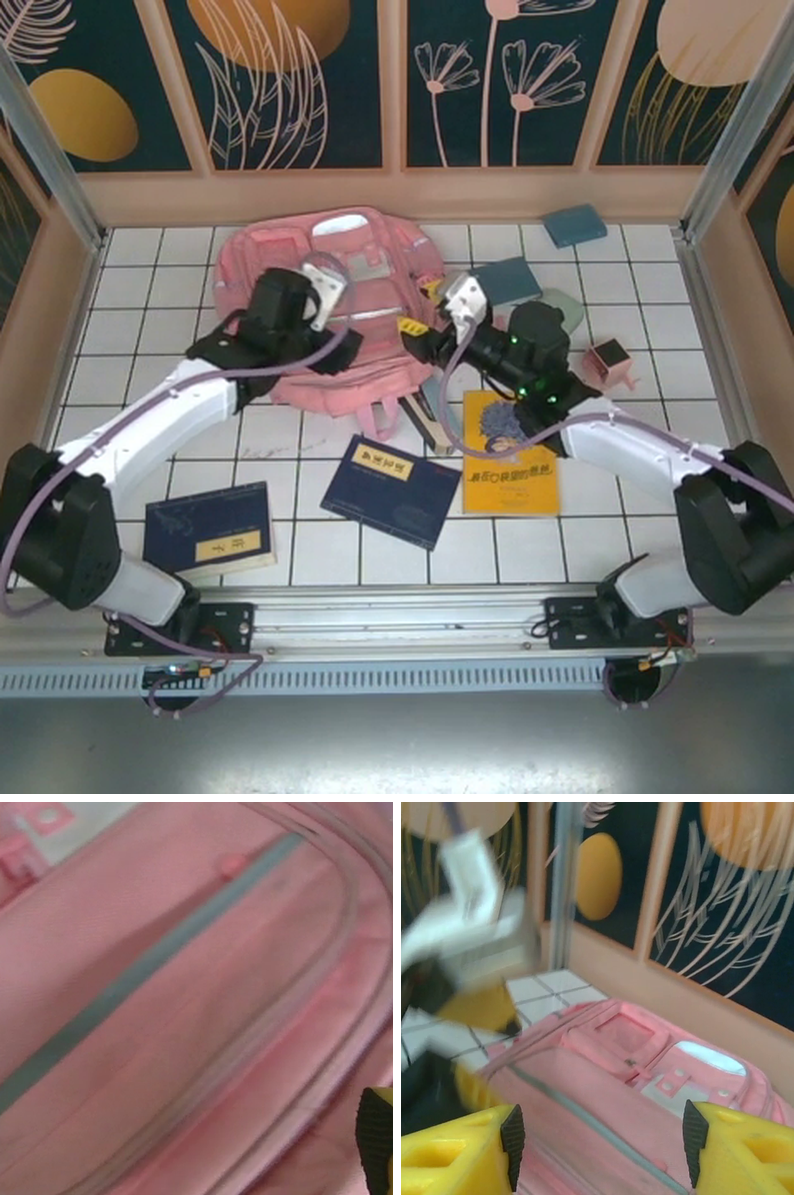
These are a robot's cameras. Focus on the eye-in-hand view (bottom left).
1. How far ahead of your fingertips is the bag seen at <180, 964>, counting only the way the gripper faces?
Approximately 4.1 inches.
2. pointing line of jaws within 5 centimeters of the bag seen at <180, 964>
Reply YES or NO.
YES.
